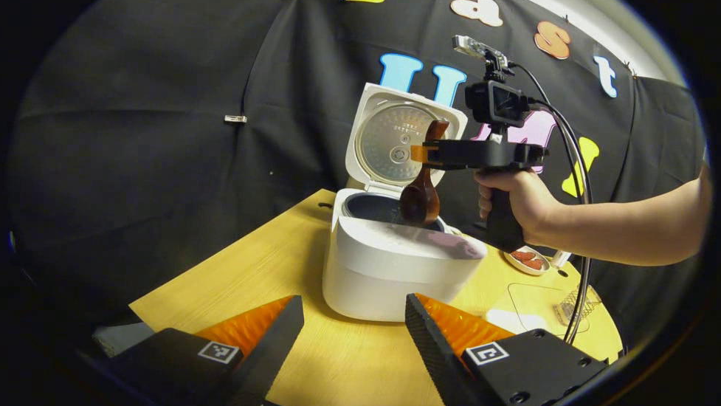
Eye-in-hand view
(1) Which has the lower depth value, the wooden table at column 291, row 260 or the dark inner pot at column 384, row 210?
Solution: The nearer one is the wooden table.
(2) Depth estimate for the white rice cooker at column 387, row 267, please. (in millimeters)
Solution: The camera is 278 mm from the white rice cooker at column 387, row 267.
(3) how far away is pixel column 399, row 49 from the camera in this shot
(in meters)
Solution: It's 0.680 m away.
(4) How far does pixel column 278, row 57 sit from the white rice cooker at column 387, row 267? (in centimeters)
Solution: Straight line: 92.2 cm.
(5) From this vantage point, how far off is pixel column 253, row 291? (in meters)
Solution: 0.318 m or so.
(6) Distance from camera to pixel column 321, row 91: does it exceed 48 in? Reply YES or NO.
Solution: NO
